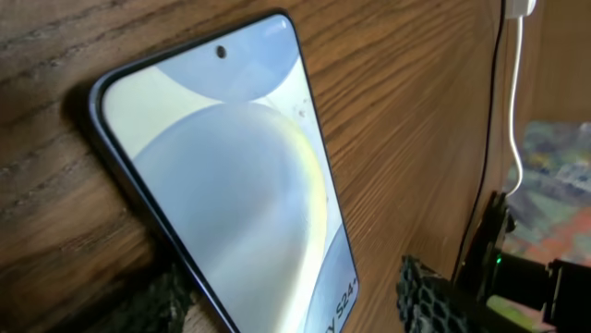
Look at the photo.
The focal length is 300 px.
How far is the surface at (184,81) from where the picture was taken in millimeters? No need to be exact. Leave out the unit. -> 79
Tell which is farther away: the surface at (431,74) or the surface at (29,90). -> surface at (431,74)
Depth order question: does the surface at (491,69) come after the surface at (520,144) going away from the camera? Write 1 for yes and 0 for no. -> 0
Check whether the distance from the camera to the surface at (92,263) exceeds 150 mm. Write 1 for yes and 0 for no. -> 0
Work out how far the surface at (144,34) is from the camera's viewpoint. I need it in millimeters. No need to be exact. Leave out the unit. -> 80
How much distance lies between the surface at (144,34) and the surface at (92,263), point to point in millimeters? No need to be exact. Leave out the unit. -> 62
